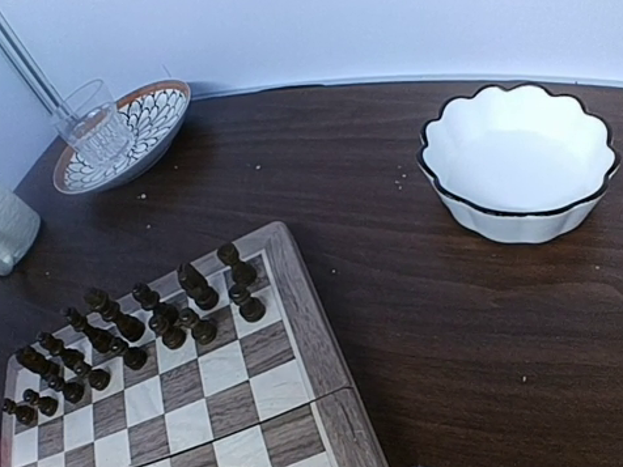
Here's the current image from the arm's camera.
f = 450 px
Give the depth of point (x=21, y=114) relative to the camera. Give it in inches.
The estimated depth of point (x=21, y=114) from the camera is 27 inches.
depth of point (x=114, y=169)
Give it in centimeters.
Measured from the camera, point (x=114, y=169) is 51 centimeters away.
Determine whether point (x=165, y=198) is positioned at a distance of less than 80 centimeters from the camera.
Yes.
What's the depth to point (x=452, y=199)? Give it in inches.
Point (x=452, y=199) sits 10 inches from the camera.
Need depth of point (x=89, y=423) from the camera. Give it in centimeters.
Point (x=89, y=423) appears at a camera distance of 26 centimeters.
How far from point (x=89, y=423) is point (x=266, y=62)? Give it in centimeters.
The straight-line distance between point (x=266, y=62) and point (x=89, y=423) is 44 centimeters.
